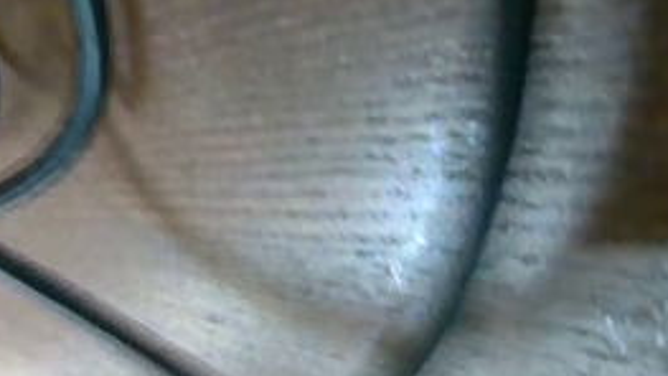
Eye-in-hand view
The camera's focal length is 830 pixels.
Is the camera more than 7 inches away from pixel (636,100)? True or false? false
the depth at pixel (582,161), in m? Estimated at 0.082 meters.
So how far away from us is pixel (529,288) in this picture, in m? I'd say 0.097 meters.
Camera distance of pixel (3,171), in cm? Depth: 24.1 centimeters.
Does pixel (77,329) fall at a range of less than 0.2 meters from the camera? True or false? false
